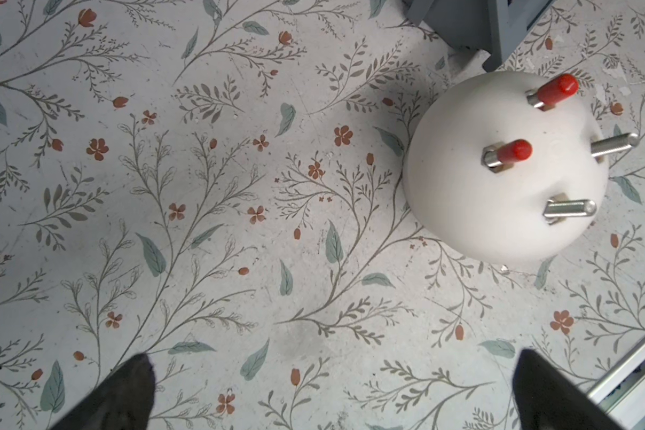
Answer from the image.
how much to move the arm left or right and up or down so it lines up with the white dome at pixel (506, 169)
9.4 cm right and 0.1 cm up.
fingertips to the white dome at pixel (506, 169), forward component along the gripper's pointing direction only?
That'd be 10.7 cm.
